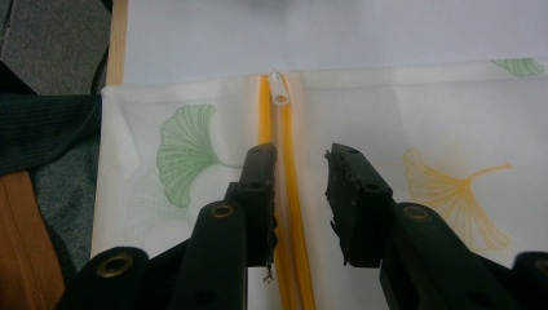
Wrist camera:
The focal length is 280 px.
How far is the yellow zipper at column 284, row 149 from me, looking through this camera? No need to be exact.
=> 15 cm
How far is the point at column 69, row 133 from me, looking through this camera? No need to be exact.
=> 24 cm
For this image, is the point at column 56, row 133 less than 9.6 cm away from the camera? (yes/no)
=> No
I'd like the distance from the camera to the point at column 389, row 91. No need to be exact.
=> 16 cm
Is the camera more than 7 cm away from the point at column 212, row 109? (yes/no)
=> Yes
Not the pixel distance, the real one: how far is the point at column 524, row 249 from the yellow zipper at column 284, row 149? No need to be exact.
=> 12 cm
